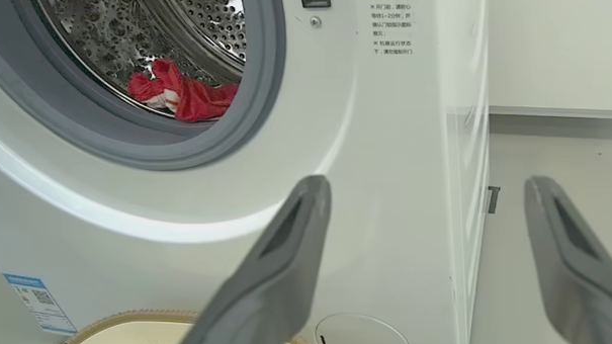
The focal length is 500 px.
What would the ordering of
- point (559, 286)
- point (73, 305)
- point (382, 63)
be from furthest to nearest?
point (73, 305), point (382, 63), point (559, 286)

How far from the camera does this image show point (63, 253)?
2.091 ft

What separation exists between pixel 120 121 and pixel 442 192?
13.66 inches

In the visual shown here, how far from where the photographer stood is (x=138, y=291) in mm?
636

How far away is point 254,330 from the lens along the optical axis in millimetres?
80

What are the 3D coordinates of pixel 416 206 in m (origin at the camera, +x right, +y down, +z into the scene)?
(0.095, 0.029, 0.430)

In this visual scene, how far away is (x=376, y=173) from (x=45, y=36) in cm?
38.9

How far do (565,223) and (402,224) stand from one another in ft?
1.159

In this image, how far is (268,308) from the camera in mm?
84

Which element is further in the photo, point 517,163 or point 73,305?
point 517,163

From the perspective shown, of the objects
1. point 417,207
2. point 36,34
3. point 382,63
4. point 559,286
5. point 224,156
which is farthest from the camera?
point 36,34

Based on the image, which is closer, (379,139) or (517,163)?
(379,139)

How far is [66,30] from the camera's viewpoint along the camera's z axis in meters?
0.616

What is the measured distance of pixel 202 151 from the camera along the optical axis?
498 mm

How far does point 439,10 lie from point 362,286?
0.287 metres

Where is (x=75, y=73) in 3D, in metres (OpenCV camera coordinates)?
(-0.241, -0.106, 0.592)

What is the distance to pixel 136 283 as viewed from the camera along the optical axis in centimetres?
62.7

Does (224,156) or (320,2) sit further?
(224,156)

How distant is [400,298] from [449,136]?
0.634ft

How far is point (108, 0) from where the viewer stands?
0.789 m

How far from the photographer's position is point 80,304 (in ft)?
2.265

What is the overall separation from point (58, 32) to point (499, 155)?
0.768 meters

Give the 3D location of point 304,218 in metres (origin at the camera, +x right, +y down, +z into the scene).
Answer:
(0.000, 0.009, 0.100)
